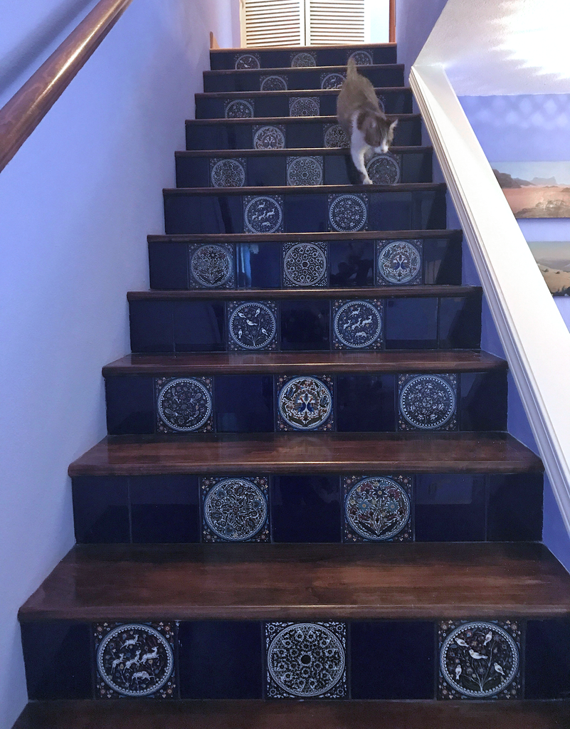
Need depth of the surface at <466, 141> from the camera. 8.5 feet
Need depth of the dark stained wood step seen at <309, 454> from the camera. 5.9 feet
Need depth of the cat seen at <363, 119> from the camera. 9.0 feet
Need depth of the glossy navy blue tile seen at <220, 660> from the camera. 5.0 feet
Need depth of the decorative tile medallion seen at <306, 660> from the camera. 5.0 feet
Need depth of the stair riser seen at <249, 659> from the camera. 5.0 feet
